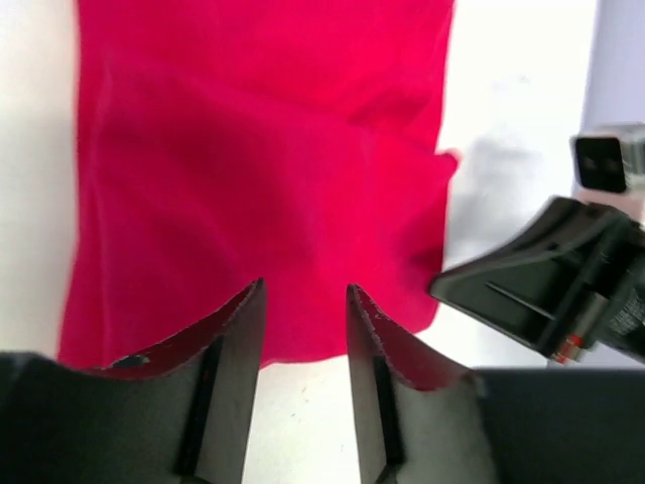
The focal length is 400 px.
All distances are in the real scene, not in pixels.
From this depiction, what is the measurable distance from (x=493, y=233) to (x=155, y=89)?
36.6 cm

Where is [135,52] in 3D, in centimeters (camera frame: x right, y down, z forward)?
(-7.8, -8.1, 16.5)

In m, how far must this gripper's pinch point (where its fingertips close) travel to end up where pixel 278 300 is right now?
0.09

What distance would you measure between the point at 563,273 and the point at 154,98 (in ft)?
0.84

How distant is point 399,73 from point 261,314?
20.6cm

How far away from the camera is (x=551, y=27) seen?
43.5cm

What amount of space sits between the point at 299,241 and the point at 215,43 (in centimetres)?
11.2

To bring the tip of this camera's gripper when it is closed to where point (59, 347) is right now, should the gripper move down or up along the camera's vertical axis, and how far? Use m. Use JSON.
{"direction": "down", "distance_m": 0.027}

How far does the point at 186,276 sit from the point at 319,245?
0.08m

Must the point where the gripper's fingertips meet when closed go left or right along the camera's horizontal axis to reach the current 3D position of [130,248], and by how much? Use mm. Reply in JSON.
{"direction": "left", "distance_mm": 80}

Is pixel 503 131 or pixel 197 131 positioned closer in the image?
pixel 197 131

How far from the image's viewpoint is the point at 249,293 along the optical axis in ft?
0.42

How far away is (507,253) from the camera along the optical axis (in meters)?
0.26

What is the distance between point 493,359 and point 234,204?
1.345 feet

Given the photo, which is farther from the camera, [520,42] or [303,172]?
[520,42]

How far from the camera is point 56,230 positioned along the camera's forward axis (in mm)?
163

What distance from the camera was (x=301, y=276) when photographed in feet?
0.80

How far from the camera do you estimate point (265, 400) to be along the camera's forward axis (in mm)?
254

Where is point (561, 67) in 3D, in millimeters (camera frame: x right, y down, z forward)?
(292, -215, 472)

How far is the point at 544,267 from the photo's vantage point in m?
0.25

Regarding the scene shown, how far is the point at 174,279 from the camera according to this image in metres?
0.20

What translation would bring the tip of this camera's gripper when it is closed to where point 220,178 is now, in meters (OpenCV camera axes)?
(-0.046, -0.051, 0.052)

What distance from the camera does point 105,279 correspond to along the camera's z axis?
0.567 ft

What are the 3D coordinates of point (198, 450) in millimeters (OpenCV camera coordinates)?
(-22, 37, 71)

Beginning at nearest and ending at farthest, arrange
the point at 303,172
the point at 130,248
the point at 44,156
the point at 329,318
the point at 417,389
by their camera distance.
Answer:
the point at 417,389 < the point at 44,156 < the point at 130,248 < the point at 303,172 < the point at 329,318

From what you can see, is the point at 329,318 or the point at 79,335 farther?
the point at 329,318

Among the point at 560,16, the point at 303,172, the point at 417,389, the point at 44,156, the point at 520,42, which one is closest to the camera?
the point at 417,389
